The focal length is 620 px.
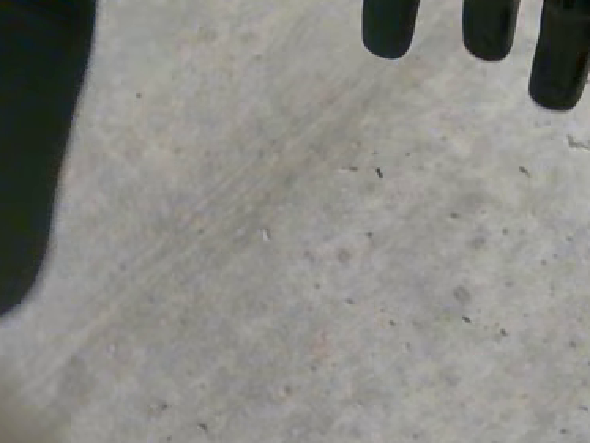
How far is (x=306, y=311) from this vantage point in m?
0.530

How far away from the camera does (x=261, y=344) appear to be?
1.743ft

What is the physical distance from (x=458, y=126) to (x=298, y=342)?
0.234 meters

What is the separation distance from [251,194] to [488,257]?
0.215m

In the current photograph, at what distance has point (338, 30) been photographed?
0.588 m

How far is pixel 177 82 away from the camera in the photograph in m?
0.609

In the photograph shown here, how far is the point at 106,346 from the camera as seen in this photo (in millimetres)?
560

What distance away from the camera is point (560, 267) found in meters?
0.494

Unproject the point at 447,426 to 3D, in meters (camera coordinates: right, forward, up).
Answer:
(0.123, 0.483, -0.166)

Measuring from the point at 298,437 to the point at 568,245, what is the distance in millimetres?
276

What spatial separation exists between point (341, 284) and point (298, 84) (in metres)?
0.190

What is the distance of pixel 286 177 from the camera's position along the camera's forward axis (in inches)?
22.19

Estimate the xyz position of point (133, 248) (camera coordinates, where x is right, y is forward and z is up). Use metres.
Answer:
(-0.143, 0.577, -0.025)

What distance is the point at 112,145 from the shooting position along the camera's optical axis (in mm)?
606

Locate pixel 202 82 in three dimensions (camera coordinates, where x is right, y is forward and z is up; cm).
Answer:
(-8.4, 60.3, 12.8)

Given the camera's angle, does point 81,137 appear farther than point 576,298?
Yes

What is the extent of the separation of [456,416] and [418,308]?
3.71 inches

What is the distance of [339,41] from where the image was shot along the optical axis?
585 millimetres
